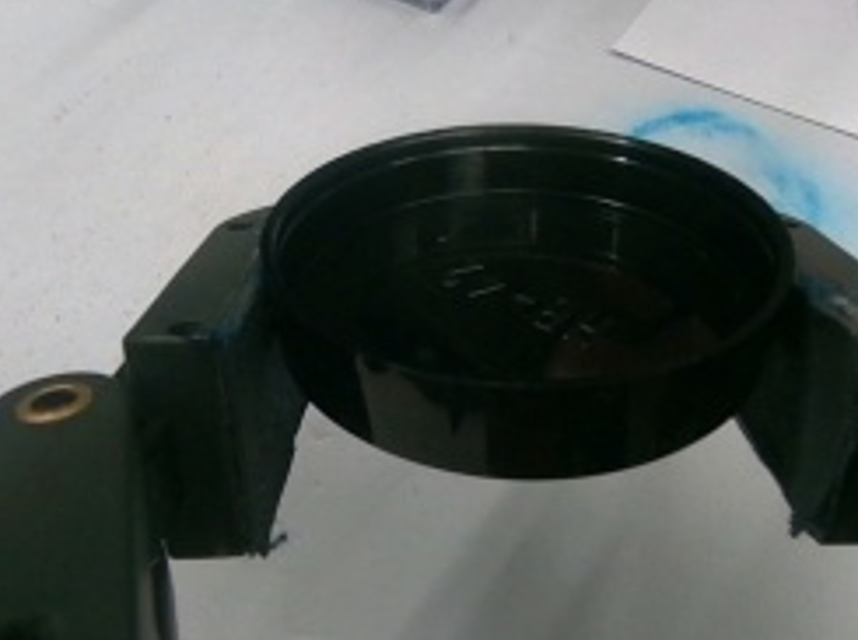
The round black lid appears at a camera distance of 10.1 cm.
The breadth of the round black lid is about 5.8 cm.
